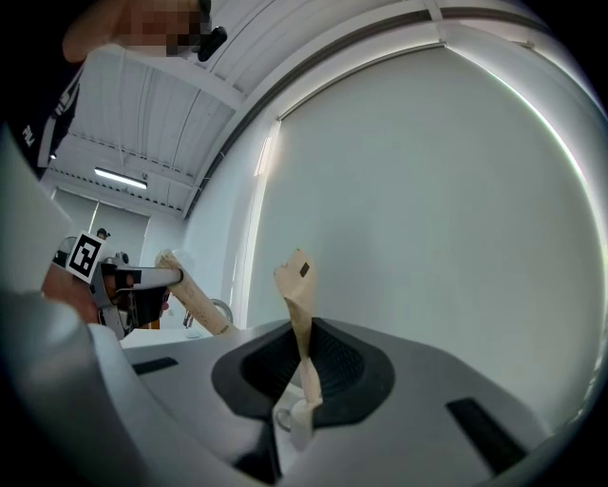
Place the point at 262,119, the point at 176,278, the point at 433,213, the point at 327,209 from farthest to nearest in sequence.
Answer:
the point at 262,119, the point at 327,209, the point at 433,213, the point at 176,278

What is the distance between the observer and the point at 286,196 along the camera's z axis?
734 millimetres

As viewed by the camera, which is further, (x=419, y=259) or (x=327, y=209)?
(x=327, y=209)

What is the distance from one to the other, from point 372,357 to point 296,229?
584 millimetres

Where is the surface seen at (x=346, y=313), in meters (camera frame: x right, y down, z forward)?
(0.121, 0.208, 0.401)

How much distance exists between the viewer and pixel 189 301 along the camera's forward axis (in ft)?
0.625

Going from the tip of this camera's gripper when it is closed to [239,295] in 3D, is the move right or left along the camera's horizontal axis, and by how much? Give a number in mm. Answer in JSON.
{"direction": "left", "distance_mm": 336}

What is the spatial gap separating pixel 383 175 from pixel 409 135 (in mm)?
212

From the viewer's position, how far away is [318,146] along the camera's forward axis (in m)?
0.680

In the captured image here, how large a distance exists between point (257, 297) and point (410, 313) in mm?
635

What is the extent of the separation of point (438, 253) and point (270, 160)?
3.750ft

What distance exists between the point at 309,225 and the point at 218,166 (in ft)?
6.916

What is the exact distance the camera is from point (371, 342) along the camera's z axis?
0.064 meters

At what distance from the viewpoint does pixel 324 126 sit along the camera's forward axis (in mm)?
703

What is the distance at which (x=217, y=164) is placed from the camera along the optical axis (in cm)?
186.3

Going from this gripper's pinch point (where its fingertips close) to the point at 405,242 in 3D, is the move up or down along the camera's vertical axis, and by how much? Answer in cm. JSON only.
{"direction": "up", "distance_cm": 5.9}

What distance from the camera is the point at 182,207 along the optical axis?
3.168 m

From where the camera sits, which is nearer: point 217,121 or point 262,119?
point 262,119

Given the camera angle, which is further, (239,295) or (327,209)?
(239,295)

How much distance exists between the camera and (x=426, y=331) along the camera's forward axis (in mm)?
259

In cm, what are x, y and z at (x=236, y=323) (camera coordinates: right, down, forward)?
(-36.1, 41.1, 64.5)

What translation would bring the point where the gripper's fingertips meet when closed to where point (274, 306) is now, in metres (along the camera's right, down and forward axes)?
(-0.132, 0.219, 0.483)

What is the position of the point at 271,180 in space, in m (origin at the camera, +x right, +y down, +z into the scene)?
(-0.229, -0.422, 0.886)

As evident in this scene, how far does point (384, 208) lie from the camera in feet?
1.340

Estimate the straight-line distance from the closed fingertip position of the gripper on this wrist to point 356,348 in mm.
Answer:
56

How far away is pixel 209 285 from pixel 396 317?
3.160 feet

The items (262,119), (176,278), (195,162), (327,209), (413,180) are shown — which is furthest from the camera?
(195,162)
